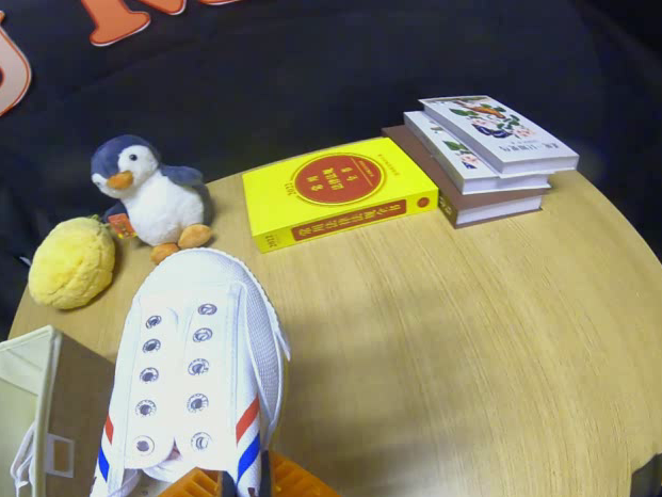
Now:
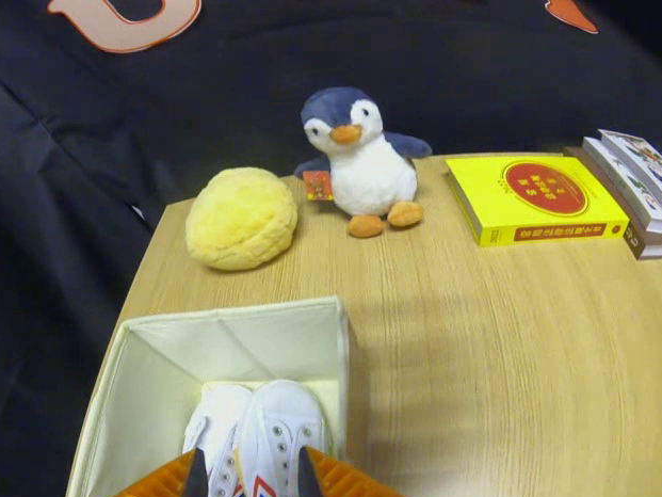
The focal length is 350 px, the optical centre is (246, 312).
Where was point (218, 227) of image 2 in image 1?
[43, 277]
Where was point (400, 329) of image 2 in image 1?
hidden
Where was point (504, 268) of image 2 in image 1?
[283, 269]
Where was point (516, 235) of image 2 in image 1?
[295, 235]
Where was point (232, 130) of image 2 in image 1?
[81, 179]
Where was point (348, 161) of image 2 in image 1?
[133, 202]
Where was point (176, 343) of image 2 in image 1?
[1, 369]
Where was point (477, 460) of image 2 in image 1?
hidden
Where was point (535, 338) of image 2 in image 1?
[309, 331]
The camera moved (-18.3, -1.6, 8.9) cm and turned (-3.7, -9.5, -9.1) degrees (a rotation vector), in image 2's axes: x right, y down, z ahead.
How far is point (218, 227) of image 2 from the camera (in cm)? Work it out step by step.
Same point in image 1: (43, 277)
Lens distortion: too large to triangulate
Estimated depth ≈ 42.9 cm
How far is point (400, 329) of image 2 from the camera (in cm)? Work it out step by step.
Same point in image 1: hidden, so can't triangulate
Estimated depth ≈ 36.4 cm
